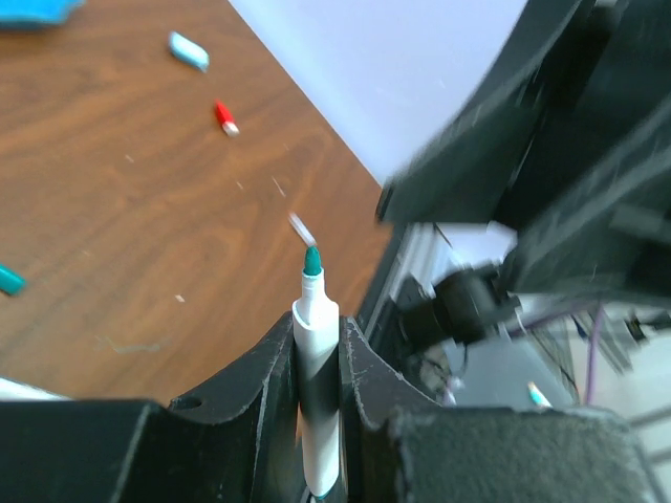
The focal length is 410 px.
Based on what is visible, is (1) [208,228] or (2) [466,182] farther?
(1) [208,228]

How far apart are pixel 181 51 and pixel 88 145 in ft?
0.648

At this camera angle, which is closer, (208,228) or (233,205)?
(208,228)

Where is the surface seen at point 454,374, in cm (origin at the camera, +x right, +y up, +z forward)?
(16.5, -17.6, 59.8)

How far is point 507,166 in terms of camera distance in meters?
0.158

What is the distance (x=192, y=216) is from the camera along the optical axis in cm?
39.3

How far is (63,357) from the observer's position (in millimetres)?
265

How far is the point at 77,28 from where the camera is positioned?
39.6 cm

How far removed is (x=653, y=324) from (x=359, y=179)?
1148mm

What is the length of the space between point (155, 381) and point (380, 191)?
50.1 cm

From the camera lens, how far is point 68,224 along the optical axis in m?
0.305

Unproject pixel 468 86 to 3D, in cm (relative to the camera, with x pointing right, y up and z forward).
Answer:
(20.0, 26.8, 64.6)

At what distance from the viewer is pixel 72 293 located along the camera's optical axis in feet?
0.939

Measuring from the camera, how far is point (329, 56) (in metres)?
0.695

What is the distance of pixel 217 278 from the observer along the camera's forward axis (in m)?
0.381

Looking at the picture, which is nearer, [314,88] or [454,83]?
[454,83]

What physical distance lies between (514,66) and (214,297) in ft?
1.005

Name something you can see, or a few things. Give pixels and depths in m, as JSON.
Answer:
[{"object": "white pen", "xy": [315, 363], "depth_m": 0.119}, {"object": "light blue pen cap", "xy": [189, 49], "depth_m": 0.481}, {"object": "red pen cap", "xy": [223, 117], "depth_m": 0.476}]
